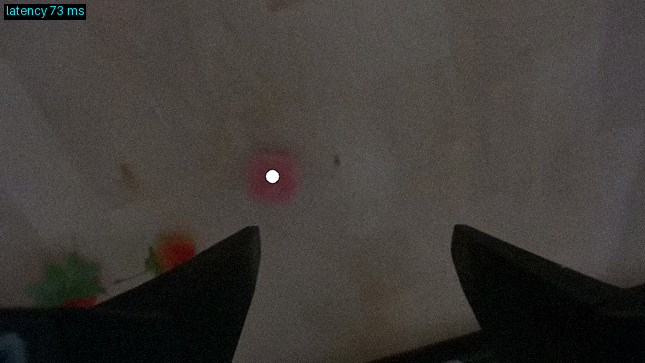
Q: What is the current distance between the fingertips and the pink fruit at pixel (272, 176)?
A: Roughly 115 millimetres.
